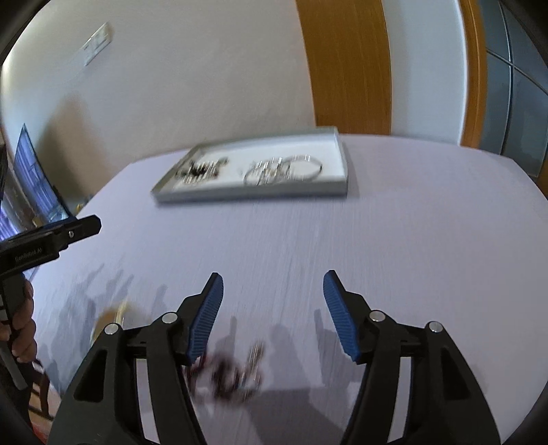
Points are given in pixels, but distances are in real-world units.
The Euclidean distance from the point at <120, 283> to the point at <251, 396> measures 20 centimeters.
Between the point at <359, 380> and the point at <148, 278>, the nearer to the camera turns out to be the point at <359, 380>.
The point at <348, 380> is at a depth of 11 centimeters.
